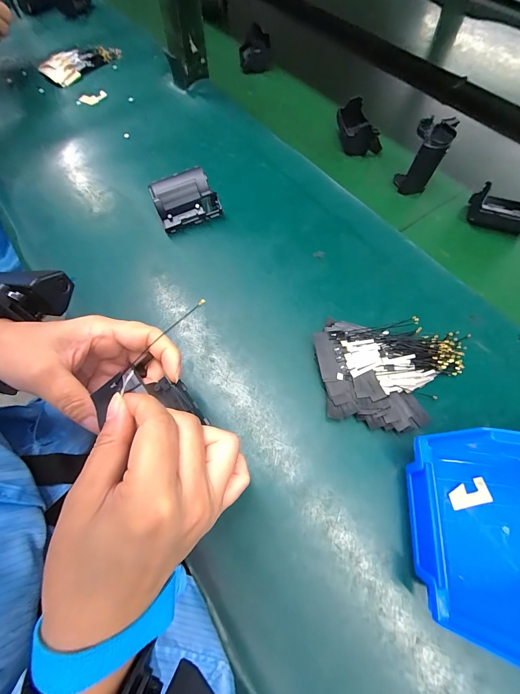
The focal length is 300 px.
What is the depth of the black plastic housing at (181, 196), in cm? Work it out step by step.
Endpoints: (158, 214), (216, 192)
Physical span ≈ 7.0 cm
Span in pixels = √((216 - 158)² + (214 - 192)²) = 62 px
Depth = focal length · physical span / span in pixels = 300 · 7.0 / 62 = 33.9 cm
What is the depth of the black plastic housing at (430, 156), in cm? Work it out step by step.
Endpoints: (442, 119), (406, 196)
Physical span ≈ 9.9 cm
Span in pixels = √((442 - 406)² + (196 - 119)²) = 85 px
Depth = focal length · physical span / span in pixels = 300 · 9.9 / 85 = 34.9 cm
